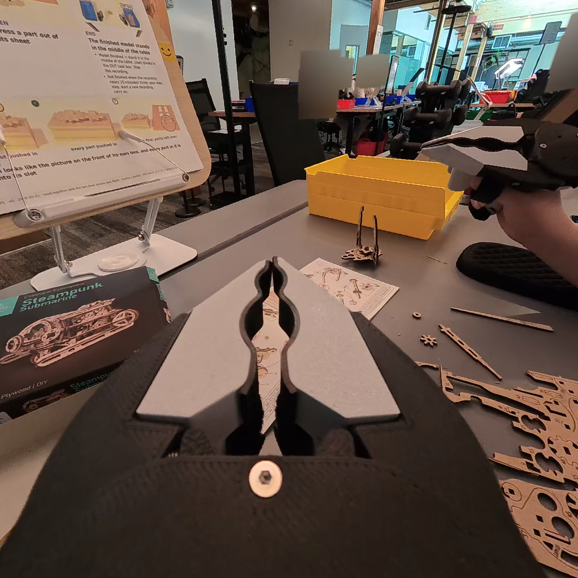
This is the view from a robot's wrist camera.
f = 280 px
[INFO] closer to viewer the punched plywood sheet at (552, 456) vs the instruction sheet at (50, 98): The punched plywood sheet.
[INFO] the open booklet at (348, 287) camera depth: 41.4 centimeters.
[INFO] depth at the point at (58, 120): 29.4 centimeters.
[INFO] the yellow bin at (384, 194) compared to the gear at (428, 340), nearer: The gear.
